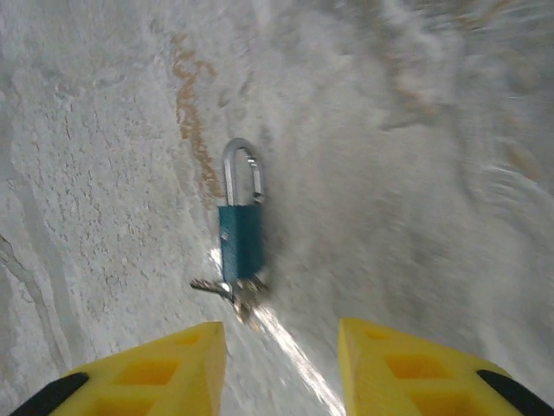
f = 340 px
(1) is there a teal padlock here
Yes or no?
Solution: yes
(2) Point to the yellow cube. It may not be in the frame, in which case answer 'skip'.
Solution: skip
